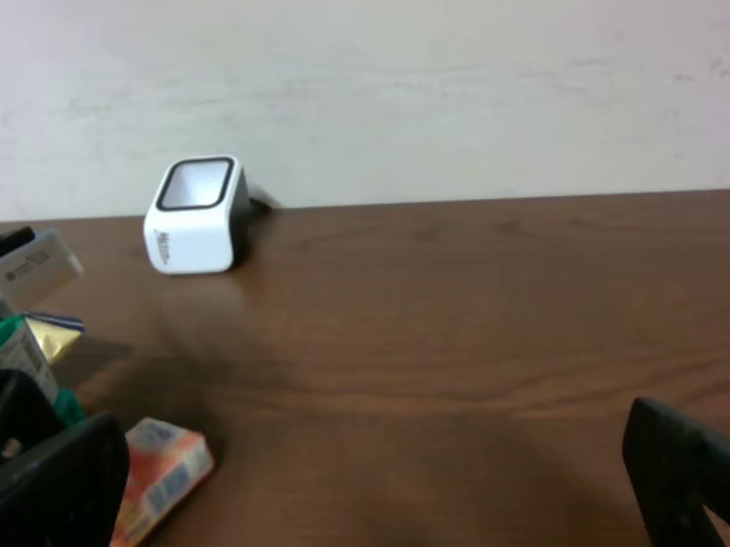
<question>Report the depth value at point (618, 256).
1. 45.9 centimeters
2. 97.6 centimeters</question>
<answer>1. 45.9 centimeters</answer>
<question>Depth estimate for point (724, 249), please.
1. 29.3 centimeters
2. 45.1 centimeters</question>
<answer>2. 45.1 centimeters</answer>
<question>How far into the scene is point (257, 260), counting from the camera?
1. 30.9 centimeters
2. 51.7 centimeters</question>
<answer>2. 51.7 centimeters</answer>
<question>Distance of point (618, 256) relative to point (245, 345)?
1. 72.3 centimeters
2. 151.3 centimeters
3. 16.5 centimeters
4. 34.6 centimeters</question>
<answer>4. 34.6 centimeters</answer>
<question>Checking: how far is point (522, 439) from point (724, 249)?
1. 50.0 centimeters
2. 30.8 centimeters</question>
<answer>2. 30.8 centimeters</answer>
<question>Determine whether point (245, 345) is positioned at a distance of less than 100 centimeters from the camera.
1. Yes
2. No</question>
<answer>1. Yes</answer>
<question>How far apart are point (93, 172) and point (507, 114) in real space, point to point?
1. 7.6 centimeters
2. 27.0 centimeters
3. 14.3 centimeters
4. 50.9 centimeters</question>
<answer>4. 50.9 centimeters</answer>
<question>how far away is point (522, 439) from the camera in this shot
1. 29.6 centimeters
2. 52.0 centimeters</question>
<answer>1. 29.6 centimeters</answer>
